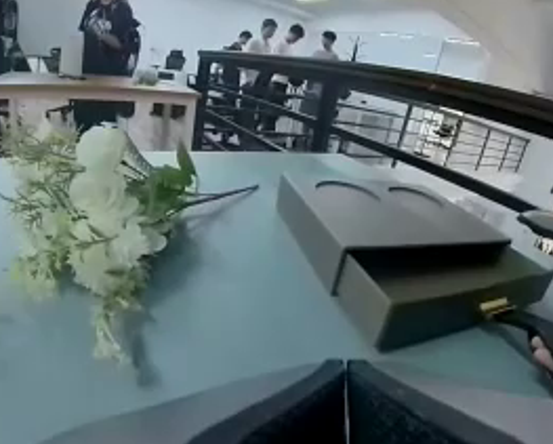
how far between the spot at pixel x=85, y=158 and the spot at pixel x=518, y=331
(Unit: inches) 15.3 inches
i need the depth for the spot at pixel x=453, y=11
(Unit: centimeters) 284.2 centimeters
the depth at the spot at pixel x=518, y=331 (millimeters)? 233 millimeters
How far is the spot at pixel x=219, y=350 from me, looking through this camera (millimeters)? 199 millimeters
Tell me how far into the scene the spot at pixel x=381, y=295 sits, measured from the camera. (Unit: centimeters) 20.4 centimeters
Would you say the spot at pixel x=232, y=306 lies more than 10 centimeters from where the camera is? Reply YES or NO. YES
